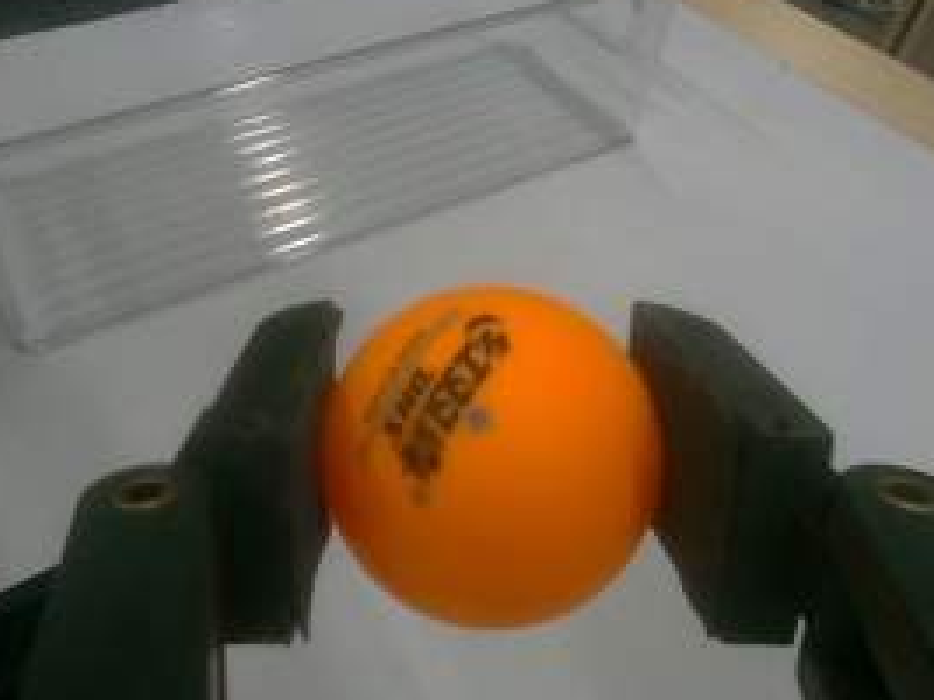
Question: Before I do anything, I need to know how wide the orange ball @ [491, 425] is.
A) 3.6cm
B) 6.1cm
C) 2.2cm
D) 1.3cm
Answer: A) 3.6cm

